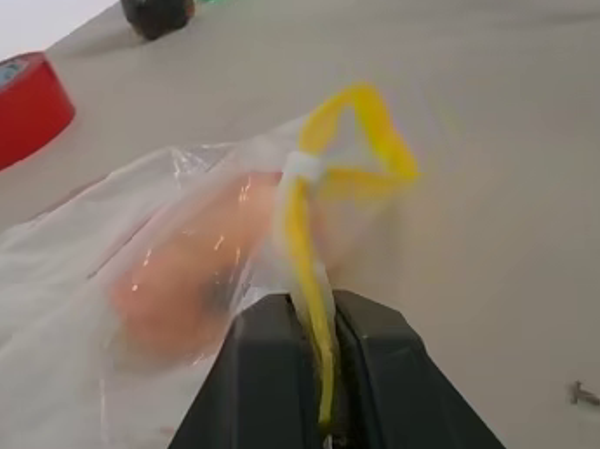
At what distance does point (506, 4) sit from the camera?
0.38 metres

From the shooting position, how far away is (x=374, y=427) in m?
0.07

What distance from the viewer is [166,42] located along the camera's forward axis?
1.861ft

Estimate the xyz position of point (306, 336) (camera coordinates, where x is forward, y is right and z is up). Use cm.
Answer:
(8.4, 0.1, -1.4)

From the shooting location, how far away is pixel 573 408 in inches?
6.29

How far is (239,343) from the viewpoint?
0.08 m

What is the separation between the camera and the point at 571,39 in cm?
31.4

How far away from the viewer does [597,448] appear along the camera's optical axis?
150 mm

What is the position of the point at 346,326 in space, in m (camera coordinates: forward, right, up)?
(0.083, 0.006, -0.012)

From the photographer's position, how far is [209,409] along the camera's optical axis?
0.07 meters

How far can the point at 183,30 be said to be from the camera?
581mm
